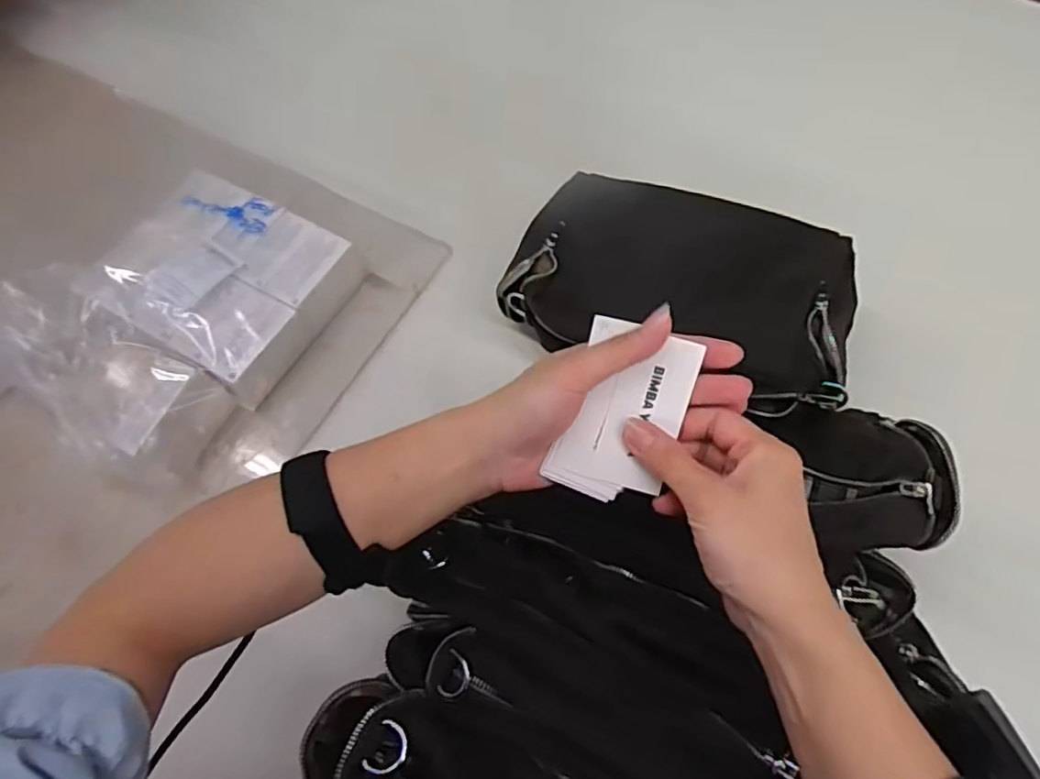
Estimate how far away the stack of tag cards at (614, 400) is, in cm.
34.0
